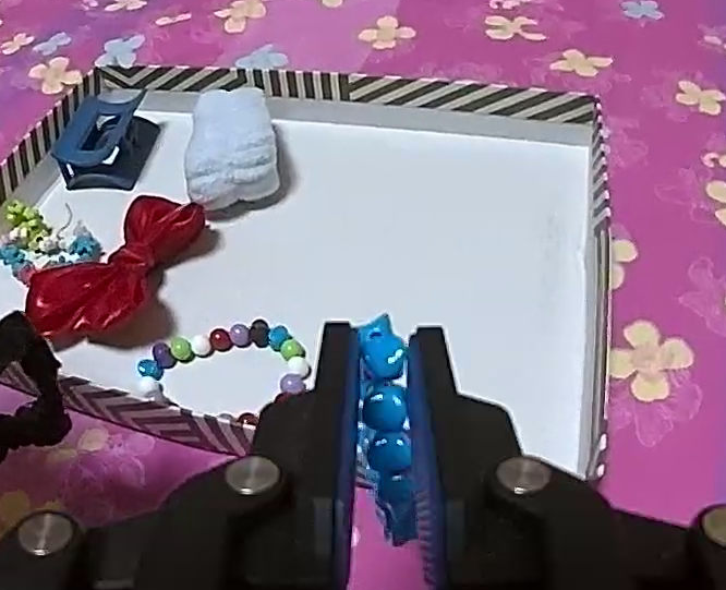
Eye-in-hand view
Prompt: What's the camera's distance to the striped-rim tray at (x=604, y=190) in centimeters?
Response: 29.5 cm

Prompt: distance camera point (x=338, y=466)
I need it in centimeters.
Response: 8.6 cm

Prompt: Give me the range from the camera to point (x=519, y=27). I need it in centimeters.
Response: 46.7 cm

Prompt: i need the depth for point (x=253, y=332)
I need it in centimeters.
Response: 29.3 cm

